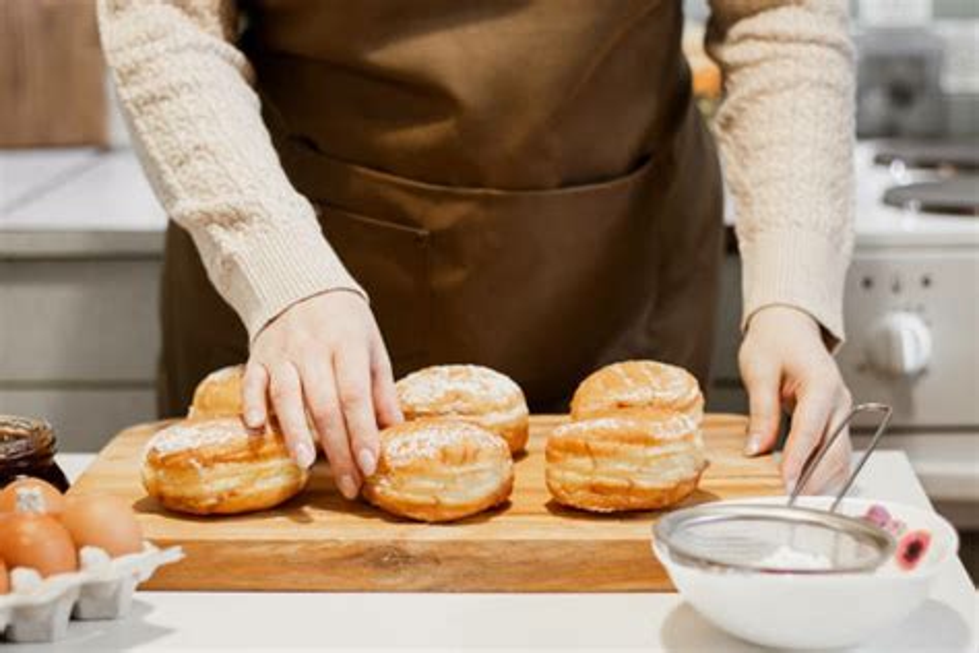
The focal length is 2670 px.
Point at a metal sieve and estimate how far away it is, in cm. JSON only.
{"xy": [781, 527], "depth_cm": 141.7}
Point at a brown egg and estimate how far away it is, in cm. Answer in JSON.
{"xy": [102, 523], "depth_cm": 139.3}
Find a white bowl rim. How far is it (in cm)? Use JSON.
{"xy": [851, 501], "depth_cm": 147.2}
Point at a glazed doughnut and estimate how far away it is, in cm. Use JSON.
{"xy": [219, 468], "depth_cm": 151.6}
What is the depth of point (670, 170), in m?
1.967
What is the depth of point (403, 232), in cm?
188.6
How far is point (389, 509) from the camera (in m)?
1.527
